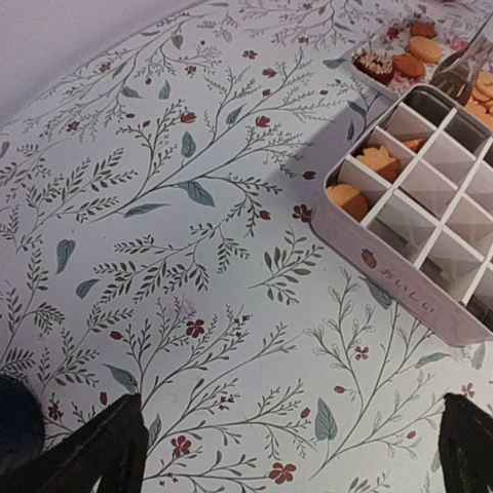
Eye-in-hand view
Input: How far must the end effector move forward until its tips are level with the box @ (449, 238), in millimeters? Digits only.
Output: 159
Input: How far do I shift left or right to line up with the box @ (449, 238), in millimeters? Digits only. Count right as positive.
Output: 117
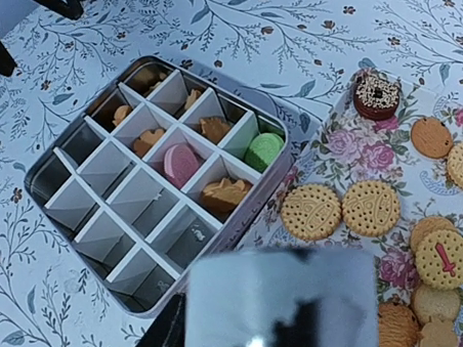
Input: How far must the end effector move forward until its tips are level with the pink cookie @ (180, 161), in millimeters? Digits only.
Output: 177
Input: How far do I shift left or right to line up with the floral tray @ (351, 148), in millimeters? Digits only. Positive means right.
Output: 92
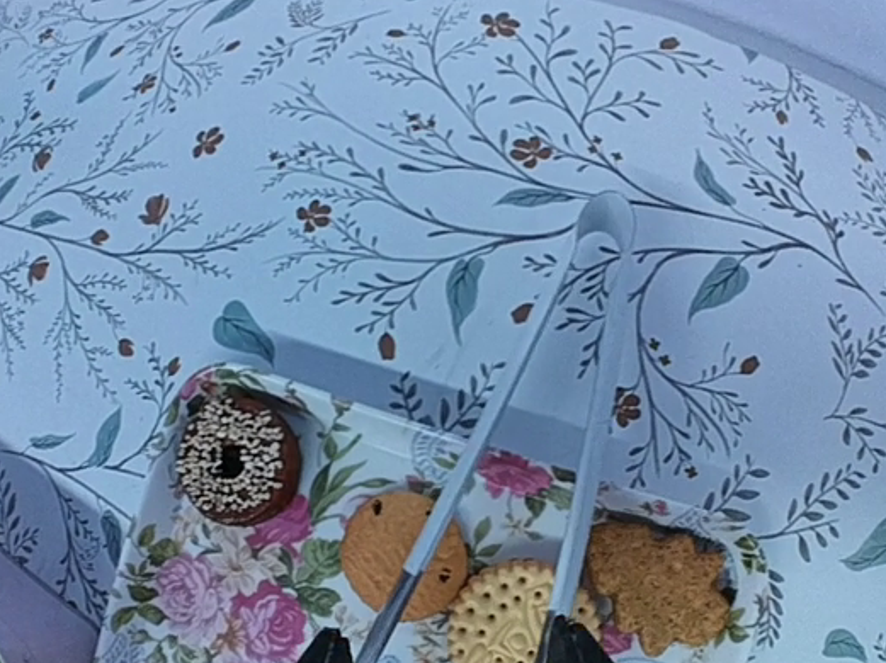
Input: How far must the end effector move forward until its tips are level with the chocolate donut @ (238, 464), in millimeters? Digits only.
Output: 87
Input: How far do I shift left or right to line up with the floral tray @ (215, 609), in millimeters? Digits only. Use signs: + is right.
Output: -83
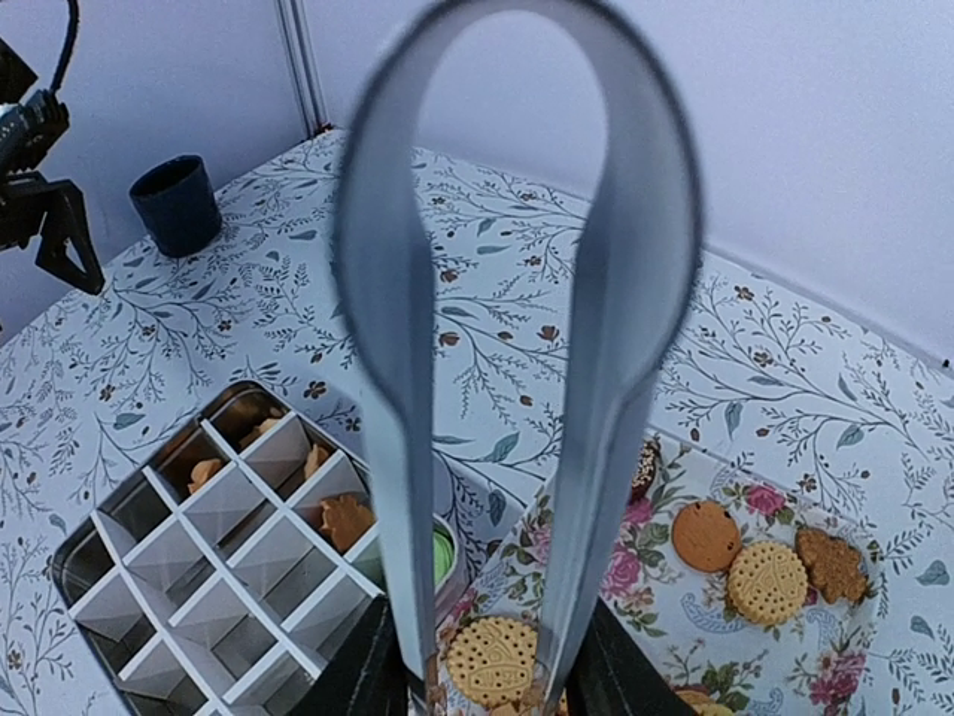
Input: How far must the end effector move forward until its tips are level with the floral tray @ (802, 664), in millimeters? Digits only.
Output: 46
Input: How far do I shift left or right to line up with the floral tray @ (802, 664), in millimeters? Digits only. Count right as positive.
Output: 172
